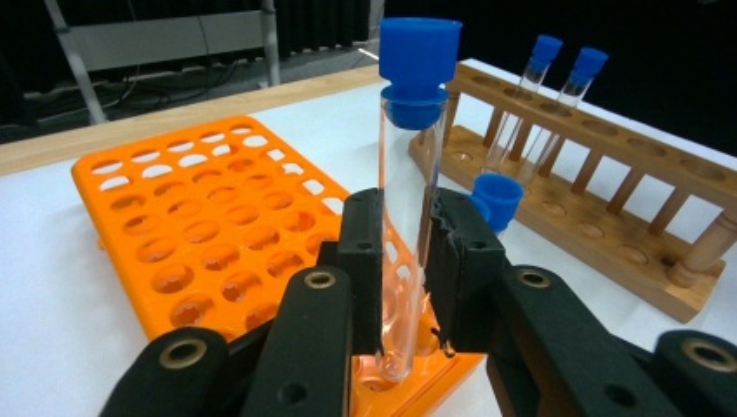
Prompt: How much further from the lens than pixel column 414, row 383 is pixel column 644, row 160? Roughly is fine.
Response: around 8cm

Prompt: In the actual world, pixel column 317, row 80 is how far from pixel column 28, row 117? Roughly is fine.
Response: around 130cm

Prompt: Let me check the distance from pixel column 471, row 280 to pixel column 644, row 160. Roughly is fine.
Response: around 21cm

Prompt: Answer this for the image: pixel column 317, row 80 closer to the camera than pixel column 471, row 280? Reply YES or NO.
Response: NO

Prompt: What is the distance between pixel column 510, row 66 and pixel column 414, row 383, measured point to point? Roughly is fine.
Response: around 122cm

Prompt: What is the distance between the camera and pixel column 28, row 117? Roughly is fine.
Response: around 127cm

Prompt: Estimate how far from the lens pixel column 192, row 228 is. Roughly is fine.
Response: around 20cm

